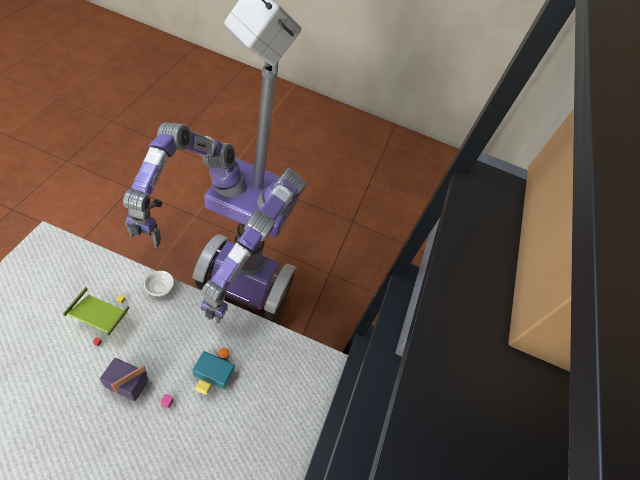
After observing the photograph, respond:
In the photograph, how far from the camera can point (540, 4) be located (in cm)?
311.9

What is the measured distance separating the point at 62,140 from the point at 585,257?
3.79 meters

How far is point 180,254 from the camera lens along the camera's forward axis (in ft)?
9.81

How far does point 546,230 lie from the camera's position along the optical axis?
89.3cm

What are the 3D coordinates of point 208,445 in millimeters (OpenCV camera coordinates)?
(-402, 742, 1616)

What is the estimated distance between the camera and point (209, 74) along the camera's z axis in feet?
13.62

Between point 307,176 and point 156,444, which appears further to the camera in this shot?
point 307,176

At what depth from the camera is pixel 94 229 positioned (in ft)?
9.78

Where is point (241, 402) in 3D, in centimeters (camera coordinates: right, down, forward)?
(-30.2, 62.6, 172.3)

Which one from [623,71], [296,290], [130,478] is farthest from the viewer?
[296,290]

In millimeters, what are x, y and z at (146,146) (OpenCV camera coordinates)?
(-1354, -729, 3493)

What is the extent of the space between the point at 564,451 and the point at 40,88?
425.6cm

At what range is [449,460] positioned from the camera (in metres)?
0.71

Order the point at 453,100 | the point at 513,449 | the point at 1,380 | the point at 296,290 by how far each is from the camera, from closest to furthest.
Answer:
the point at 513,449 → the point at 1,380 → the point at 296,290 → the point at 453,100

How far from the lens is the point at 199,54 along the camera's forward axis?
4300 millimetres

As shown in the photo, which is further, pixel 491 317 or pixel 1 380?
pixel 1 380

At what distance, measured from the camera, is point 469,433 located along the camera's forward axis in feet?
2.43

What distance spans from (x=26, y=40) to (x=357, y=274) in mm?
3581

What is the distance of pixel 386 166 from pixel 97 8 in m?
3.28

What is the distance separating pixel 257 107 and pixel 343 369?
2853 mm

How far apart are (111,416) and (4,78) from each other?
3342 mm

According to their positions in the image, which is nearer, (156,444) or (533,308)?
(533,308)

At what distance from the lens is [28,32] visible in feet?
13.20
